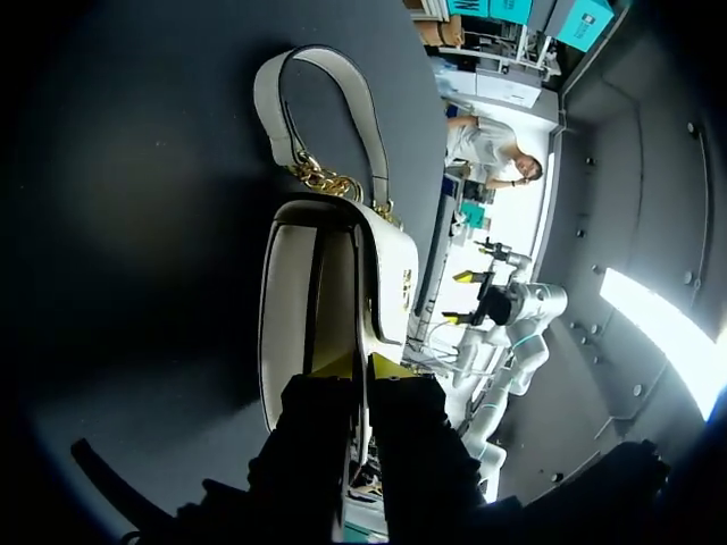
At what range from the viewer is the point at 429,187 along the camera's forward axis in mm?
550

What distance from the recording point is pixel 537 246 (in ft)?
12.351

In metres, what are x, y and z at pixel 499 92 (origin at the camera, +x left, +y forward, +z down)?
(-2.379, 2.829, -3.107)

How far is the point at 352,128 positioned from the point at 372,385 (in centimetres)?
17.8

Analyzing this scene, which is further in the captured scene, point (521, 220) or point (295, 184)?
point (521, 220)

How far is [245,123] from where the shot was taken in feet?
0.278

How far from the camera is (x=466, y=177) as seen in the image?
165.77 inches

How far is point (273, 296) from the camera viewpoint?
0.110 metres

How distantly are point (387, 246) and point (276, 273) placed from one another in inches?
2.14

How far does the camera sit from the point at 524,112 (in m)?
2.974

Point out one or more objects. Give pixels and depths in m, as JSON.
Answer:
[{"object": "bag", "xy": [328, 284], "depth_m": 0.103}, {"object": "strap", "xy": [361, 109], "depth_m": 0.153}]

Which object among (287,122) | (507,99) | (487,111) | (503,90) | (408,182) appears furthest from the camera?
(487,111)

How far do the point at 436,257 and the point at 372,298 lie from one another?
4.094ft

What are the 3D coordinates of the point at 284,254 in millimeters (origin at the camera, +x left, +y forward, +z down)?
(37, 109, -7)

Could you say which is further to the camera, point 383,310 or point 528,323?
point 528,323

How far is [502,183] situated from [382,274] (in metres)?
1.829

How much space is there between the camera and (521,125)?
3203mm

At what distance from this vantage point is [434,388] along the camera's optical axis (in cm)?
7.8
